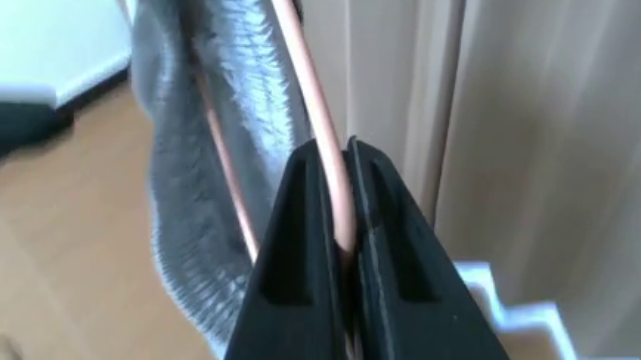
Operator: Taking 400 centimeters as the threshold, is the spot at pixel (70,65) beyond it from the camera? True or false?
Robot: false
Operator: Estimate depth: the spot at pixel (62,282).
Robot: That's 52.8 inches.
